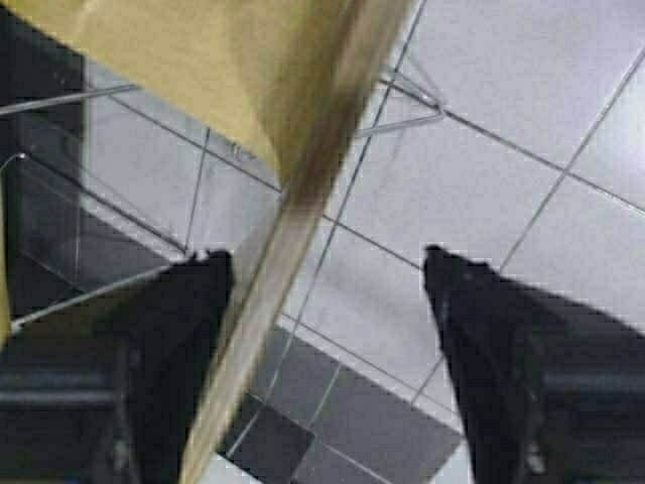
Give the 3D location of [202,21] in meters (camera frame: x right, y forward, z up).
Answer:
(-0.134, 0.586, 0.185)

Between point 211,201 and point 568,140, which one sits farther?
point 211,201

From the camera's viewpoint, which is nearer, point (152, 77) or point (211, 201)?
point (152, 77)

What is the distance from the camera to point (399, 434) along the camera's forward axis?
1.319 m

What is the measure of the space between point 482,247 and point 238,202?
448 mm

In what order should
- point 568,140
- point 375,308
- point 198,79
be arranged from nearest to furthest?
1. point 198,79
2. point 568,140
3. point 375,308

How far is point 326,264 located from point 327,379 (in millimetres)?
285

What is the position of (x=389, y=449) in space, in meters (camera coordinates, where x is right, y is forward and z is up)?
(0.081, 1.354, -0.464)

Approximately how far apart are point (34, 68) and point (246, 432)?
33.79 inches

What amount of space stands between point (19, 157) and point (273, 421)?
792mm

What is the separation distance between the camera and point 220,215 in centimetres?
122.3

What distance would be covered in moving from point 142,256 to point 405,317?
0.585 m

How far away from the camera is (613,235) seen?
92.9 centimetres

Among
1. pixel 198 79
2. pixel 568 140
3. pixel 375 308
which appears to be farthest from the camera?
pixel 375 308

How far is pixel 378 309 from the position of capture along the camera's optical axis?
1183 mm

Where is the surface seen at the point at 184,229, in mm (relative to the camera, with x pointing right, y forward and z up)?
(-325, 1282, -6)

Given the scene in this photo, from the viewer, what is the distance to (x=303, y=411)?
1.410 meters

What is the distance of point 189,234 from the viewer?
4.209ft

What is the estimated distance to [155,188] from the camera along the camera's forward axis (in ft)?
4.129

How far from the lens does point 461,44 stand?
2.888ft

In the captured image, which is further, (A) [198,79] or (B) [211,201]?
(B) [211,201]

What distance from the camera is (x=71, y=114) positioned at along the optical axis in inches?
49.24

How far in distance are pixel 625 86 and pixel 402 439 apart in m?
0.825
